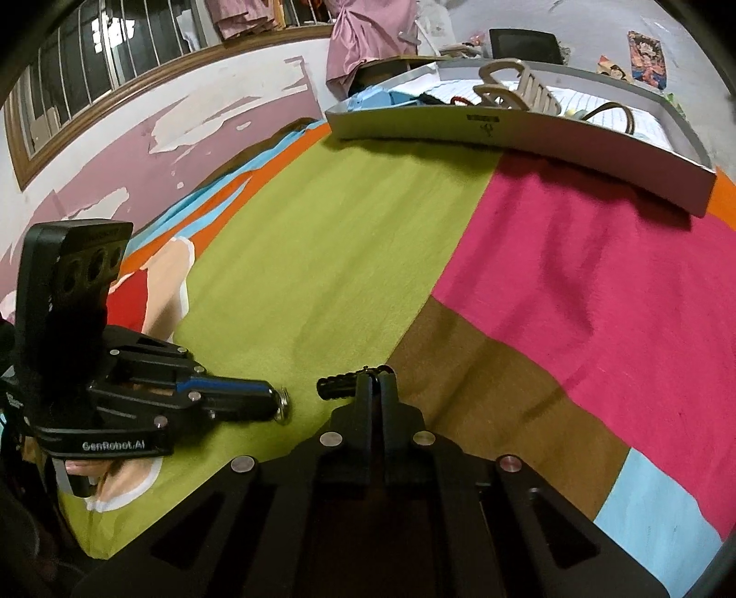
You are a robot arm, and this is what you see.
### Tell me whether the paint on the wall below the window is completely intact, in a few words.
No, it is peeling.

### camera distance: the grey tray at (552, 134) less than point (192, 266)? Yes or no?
yes

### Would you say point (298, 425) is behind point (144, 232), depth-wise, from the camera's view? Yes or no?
no

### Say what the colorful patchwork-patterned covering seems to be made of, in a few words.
Fabric or cloth

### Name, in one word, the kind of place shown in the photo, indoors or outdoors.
Indoors

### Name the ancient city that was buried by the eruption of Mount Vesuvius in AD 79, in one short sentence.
Pompeii was buried by the eruption of Mount Vesuvius in AD 79.

